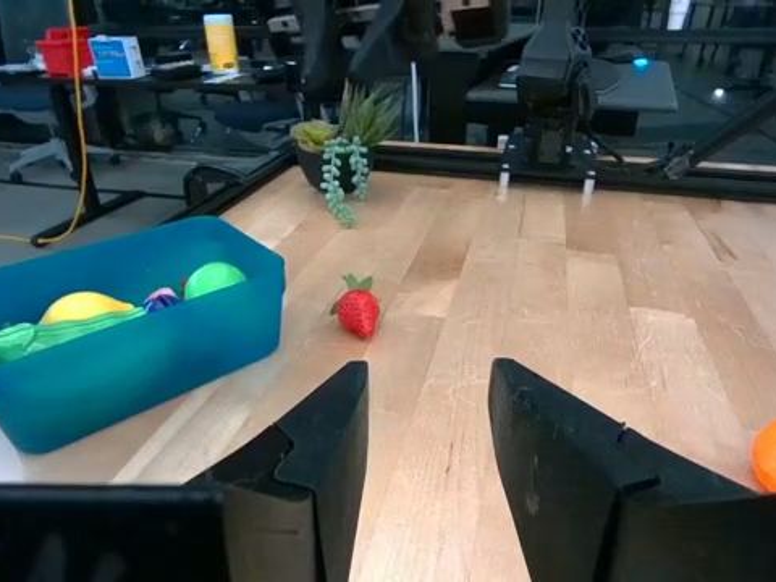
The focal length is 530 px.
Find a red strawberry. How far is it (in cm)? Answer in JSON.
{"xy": [356, 307], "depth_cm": 37.8}
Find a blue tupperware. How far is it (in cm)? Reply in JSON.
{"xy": [68, 390], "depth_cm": 28.0}
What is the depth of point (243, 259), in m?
0.39
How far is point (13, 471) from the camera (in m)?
0.28
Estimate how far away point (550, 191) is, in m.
0.66
